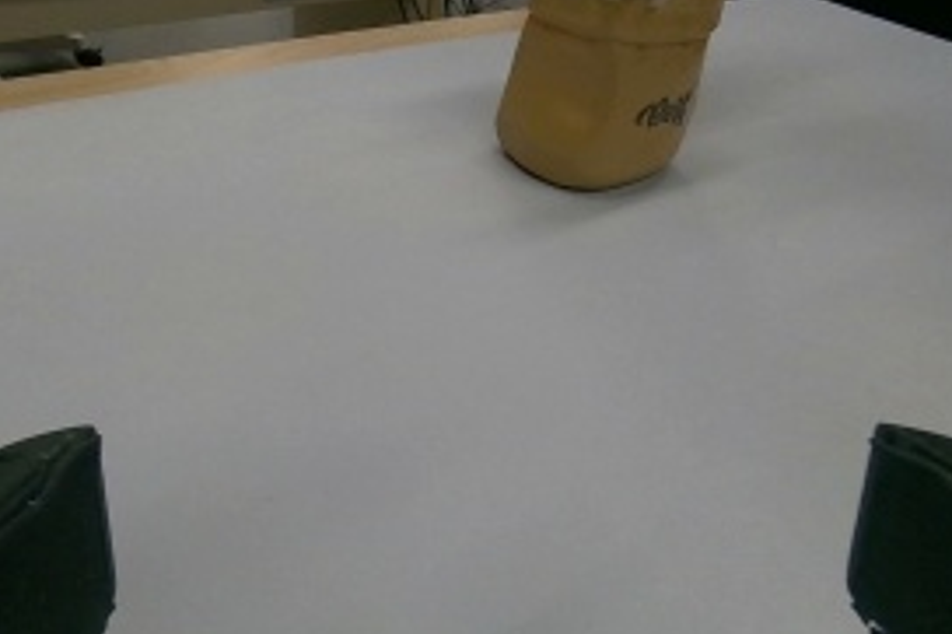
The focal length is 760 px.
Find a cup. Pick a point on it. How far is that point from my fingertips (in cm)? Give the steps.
Where the fingertips would meet: at (464, 457), depth: about 11.4 cm
Cup: at (607, 92), depth: about 29.2 cm
Ahead = object depth - fingertip depth = 29.2 - 11.4 = 17.8 cm
Right of the fingertips: about 7.1 cm
Down from the fingertips: about -12.9 cm
Straight-line distance = sqrt(ahead^2 + right^2 + down^2) = sqrt(17.8^2 + 7.1^2 + (-12.9)^2) = 23.1 cm
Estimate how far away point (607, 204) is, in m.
0.313
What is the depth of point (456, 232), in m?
0.289
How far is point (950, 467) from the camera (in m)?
0.076
